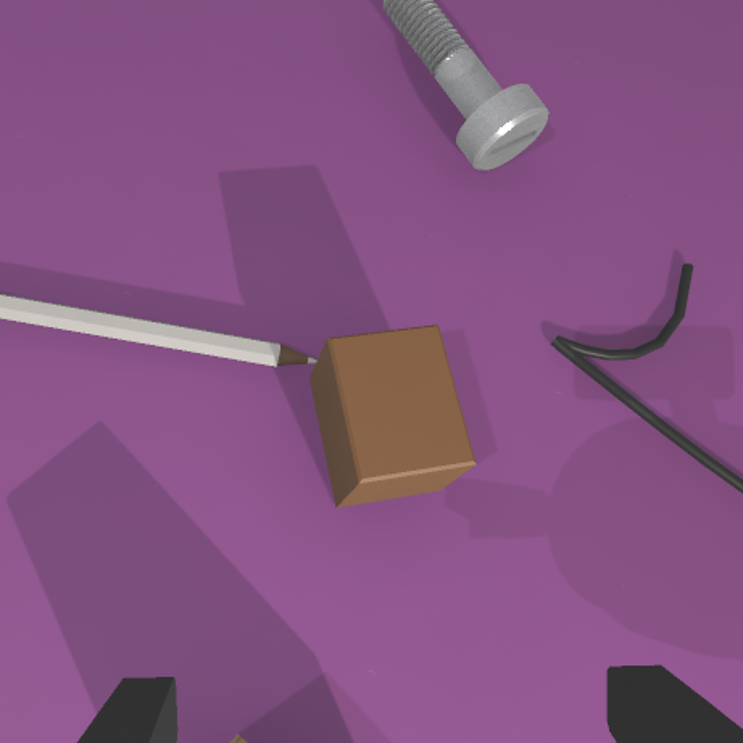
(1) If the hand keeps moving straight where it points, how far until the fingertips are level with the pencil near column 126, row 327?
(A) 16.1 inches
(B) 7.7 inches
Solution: B
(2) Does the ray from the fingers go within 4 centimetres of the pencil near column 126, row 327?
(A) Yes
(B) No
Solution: B
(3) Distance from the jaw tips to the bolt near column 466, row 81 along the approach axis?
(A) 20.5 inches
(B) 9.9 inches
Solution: B
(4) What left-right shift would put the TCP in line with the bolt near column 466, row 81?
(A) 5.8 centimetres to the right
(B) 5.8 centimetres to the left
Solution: A
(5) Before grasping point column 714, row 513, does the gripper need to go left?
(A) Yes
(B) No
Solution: B
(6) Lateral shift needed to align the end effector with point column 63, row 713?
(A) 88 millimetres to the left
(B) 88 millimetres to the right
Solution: A
